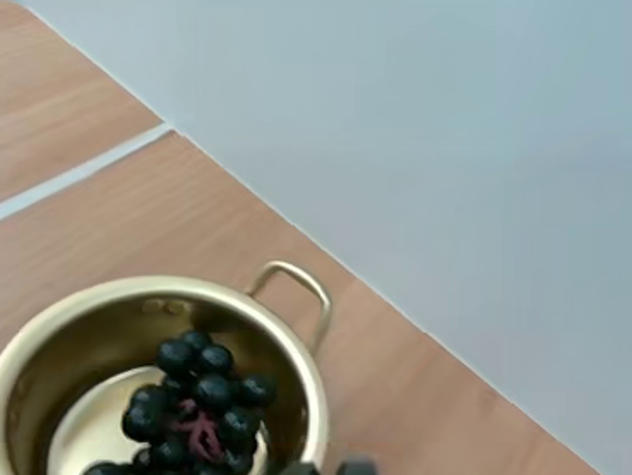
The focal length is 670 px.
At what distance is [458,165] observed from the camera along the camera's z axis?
1.363 feet

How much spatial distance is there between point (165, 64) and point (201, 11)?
7.1 centimetres

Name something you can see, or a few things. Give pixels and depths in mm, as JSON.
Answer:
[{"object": "grapes", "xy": [178, 446], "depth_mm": 341}]

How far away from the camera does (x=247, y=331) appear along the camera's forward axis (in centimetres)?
38.7

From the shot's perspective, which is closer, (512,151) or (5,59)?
(512,151)

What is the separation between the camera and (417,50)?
15.65 inches

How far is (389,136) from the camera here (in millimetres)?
441

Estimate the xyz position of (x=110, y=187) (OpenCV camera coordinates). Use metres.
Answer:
(-0.158, -0.037, 0.551)

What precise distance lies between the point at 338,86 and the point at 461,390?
24.0 centimetres

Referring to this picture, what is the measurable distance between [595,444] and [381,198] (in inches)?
9.18

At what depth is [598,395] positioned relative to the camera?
42.2 centimetres

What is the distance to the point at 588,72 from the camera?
0.335 meters

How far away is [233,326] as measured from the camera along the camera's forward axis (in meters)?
0.390

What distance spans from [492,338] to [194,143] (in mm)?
295

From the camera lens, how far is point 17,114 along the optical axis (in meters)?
0.580

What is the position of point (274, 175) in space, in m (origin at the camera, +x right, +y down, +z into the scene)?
(-0.030, -0.047, 0.534)

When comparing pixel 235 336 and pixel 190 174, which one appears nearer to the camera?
pixel 235 336

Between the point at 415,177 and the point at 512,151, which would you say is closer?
the point at 512,151
